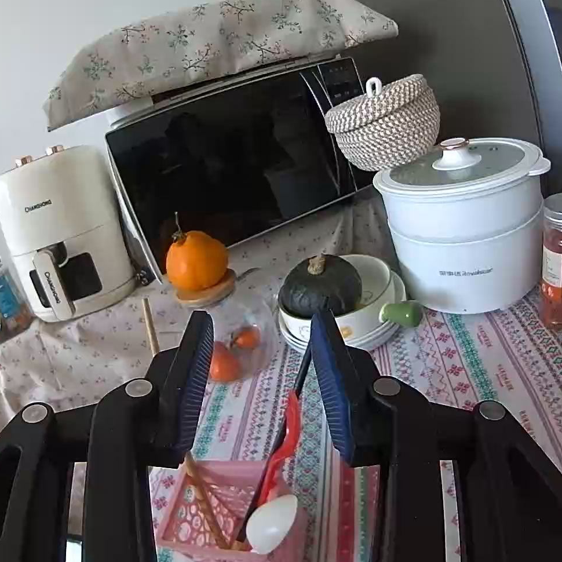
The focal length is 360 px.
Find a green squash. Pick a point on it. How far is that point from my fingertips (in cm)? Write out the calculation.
Where the fingertips would meet: pixel (266, 327), depth ≈ 12.9 cm
Green squash: pixel (324, 280), depth ≈ 41.6 cm
Forward = object depth - fingertip depth = 41.6 - 12.9 = 28.7 cm
Right of the fingertips ≈ 7.0 cm
Down from the fingertips ≈ 2.4 cm
Distance = √(forward² + right² + down²) = √(28.7² + 7.0² + 2.4²) = 29.6 cm
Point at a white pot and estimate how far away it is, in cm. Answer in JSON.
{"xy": [485, 275], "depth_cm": 35.1}
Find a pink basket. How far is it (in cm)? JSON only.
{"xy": [230, 484], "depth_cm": 21.1}
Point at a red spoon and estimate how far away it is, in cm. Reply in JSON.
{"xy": [291, 416], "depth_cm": 18.6}
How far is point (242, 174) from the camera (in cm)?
56.4
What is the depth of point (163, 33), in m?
0.462
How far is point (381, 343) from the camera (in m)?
0.401
